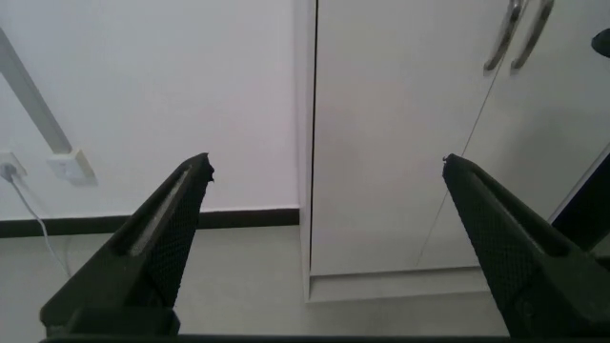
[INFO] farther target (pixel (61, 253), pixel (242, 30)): pixel (61, 253)
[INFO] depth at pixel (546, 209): 62 cm
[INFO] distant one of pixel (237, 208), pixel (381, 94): pixel (237, 208)
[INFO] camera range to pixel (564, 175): 57 cm
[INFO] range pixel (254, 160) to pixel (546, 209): 68 cm
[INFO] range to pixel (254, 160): 85 cm
